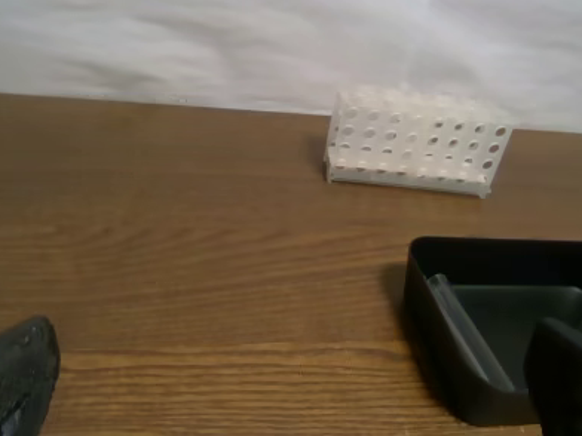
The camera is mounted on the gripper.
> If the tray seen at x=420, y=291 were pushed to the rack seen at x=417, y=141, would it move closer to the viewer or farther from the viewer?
farther
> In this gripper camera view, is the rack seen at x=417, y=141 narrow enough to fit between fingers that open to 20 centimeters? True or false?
true
